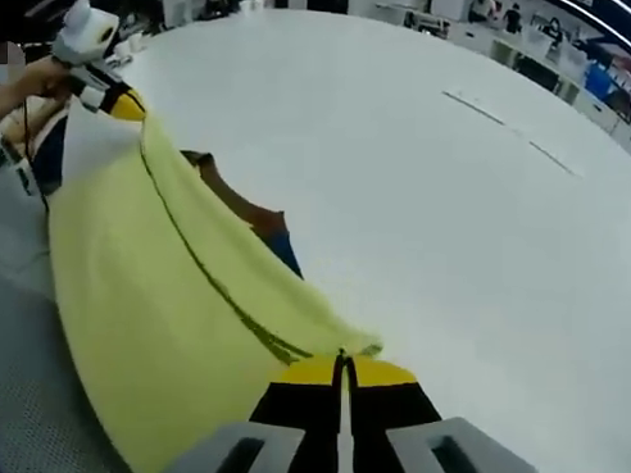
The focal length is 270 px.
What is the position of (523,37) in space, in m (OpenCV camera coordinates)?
(1.494, -1.526, 1.152)

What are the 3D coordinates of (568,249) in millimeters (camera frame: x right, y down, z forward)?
(259, 13, 189)

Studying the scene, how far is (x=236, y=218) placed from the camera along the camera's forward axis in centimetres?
20.0

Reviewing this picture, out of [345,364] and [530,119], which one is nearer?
[345,364]

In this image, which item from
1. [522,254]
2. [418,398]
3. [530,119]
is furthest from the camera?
[530,119]

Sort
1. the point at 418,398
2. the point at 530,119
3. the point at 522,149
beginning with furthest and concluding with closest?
1. the point at 530,119
2. the point at 522,149
3. the point at 418,398

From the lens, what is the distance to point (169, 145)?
259 mm

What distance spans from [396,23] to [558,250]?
300.9 centimetres

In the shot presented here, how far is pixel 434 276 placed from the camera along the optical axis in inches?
7.08

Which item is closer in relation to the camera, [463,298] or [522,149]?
[463,298]

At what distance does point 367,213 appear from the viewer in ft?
0.70

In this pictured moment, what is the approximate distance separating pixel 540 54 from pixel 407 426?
7.947ft

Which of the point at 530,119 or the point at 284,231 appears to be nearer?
the point at 284,231

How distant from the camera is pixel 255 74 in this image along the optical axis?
0.41 m

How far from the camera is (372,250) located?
193 mm

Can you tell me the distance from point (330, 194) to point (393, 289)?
0.319 feet

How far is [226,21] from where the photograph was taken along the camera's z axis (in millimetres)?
953

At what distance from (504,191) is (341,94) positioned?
0.840ft

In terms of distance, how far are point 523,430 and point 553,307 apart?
10.8 cm

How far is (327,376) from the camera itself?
0.09 metres

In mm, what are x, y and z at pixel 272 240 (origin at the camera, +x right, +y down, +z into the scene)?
(-31, 3, 193)

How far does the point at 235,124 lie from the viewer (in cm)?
30.2

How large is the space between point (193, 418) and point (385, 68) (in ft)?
1.87
